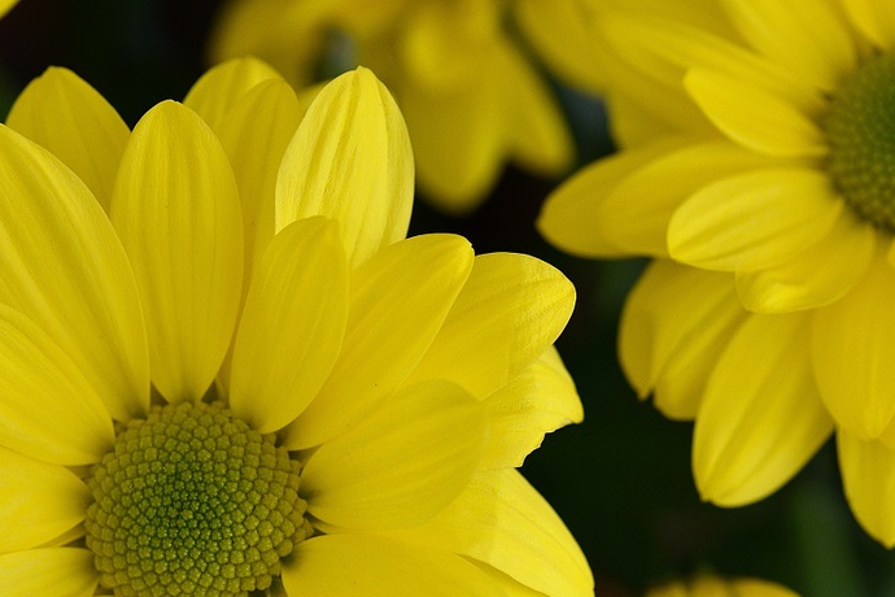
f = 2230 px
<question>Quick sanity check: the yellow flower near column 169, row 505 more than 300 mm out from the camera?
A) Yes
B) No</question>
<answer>B</answer>
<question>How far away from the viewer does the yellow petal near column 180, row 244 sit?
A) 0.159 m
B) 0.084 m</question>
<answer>A</answer>
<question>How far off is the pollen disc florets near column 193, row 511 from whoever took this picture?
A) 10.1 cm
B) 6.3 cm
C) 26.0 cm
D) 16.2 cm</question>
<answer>D</answer>
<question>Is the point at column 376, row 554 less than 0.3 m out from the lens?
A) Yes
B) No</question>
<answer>A</answer>
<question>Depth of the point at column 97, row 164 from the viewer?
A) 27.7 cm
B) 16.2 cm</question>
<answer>B</answer>
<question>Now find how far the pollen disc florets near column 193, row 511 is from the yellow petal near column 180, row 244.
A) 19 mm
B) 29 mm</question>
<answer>A</answer>
